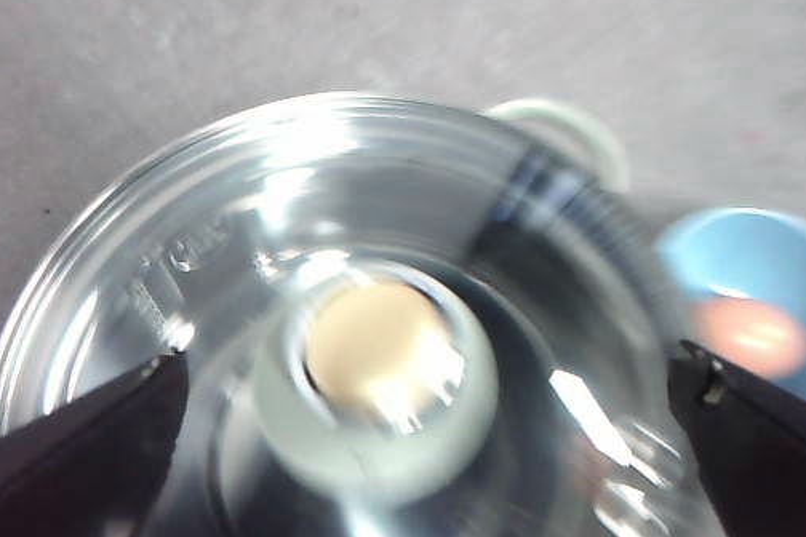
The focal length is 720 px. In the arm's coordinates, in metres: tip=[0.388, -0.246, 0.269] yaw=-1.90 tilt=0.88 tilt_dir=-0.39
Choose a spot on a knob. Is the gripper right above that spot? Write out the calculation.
Knob: at (378, 387)
Where the gripper would land: (409, 466)
Error right in the image: about -0.009 m
Error up in the image: about 0.015 m
Image right, in the arm's axes = (cos(yaw), sin(yaw)) = (cos(-1.90), sin(-1.90)) = (-0.323, -0.946)
Image up, in the arm's axes = (-sin(yaw), cos(yaw)) = (0.946, -0.323)
Move = error right * image right + error up * image up = -0.009 * (-0.323, -0.946) + 0.015 * (0.946, -0.323) = (0.017, 0.004) m
Goal = tip + move = (0.388, -0.246) + (0.017, 0.004) = (0.405, -0.242) m
Length of the move = sqrt(0.017^2 + 0.004^2) = 0.017 m
Lined up (within 0.02 m)? 0.017 < 0.02, so yes
